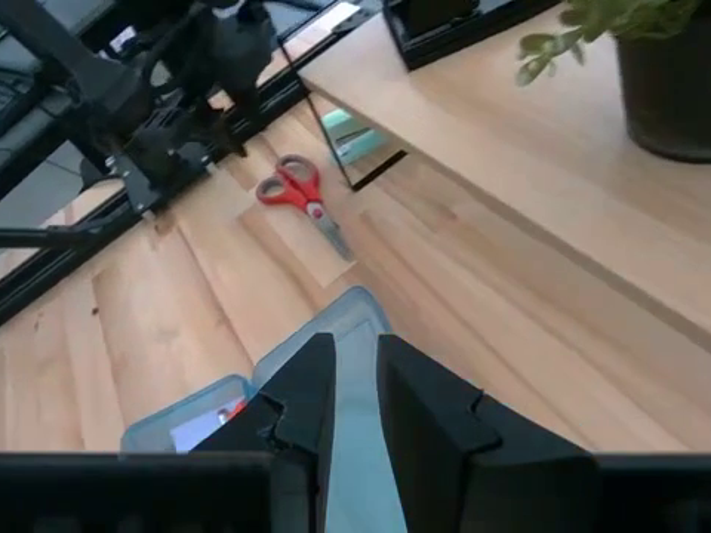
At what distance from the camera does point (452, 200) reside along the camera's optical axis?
47.1cm

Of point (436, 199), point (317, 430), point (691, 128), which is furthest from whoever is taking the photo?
point (436, 199)

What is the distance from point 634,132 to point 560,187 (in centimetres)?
4.1

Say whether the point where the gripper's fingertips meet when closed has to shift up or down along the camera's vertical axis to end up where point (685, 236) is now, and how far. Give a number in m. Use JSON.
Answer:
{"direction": "up", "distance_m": 0.032}

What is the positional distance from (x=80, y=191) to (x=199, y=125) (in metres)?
0.451

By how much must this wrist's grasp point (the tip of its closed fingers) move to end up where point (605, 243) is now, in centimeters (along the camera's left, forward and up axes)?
(-10.7, 11.1, 3.0)

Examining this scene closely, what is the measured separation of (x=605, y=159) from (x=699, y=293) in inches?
3.28

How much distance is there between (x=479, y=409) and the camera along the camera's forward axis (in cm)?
7.2

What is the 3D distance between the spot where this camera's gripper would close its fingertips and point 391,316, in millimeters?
309

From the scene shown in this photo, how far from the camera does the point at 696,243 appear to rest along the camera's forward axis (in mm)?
206

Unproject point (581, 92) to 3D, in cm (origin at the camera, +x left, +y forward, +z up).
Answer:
(-12.5, 28.0, 9.7)

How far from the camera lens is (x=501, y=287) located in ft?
1.299

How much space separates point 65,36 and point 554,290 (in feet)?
1.836

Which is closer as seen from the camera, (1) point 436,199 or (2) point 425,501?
(2) point 425,501

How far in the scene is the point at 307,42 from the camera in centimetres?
77.5

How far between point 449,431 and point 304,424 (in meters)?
0.020

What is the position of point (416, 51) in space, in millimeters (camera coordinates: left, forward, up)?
(-43, 348, 153)

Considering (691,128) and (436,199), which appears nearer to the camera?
(691,128)

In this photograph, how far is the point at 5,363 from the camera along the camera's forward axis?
0.572 metres

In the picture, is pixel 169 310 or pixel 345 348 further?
pixel 169 310

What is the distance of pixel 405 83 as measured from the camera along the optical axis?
35.1cm

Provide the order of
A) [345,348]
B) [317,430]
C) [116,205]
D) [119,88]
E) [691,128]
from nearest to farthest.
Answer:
[317,430]
[691,128]
[345,348]
[119,88]
[116,205]

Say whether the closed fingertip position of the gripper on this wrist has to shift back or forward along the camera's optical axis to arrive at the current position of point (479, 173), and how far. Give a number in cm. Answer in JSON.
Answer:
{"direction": "forward", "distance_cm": 16.3}

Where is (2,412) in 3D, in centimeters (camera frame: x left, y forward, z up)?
(40.5, 51.8, -16.8)

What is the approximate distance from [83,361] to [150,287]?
110 mm

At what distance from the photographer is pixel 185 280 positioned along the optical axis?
1.769ft

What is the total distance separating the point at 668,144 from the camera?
0.746 ft
